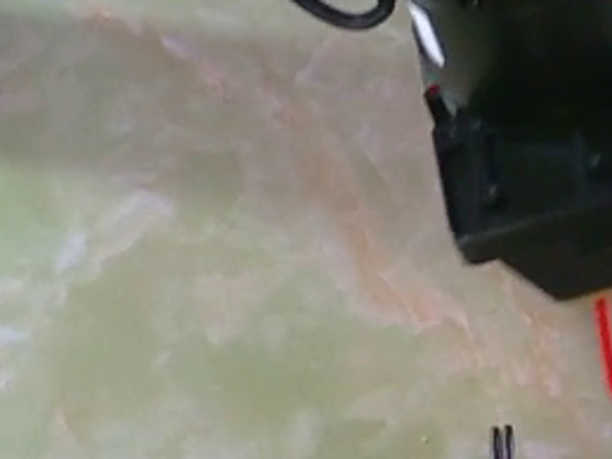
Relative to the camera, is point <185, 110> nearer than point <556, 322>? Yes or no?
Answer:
No.
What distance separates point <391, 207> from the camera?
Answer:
35.3 centimetres.
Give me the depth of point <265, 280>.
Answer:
33.9 centimetres.
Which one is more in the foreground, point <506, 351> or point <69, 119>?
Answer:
Point <506, 351>.
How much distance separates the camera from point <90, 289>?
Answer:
33.9 centimetres.
